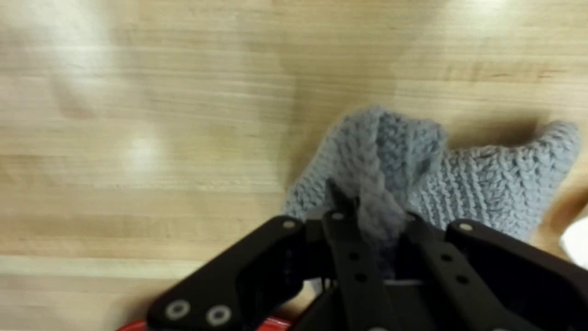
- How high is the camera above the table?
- 167 millimetres
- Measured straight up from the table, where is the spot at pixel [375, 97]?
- 0 millimetres
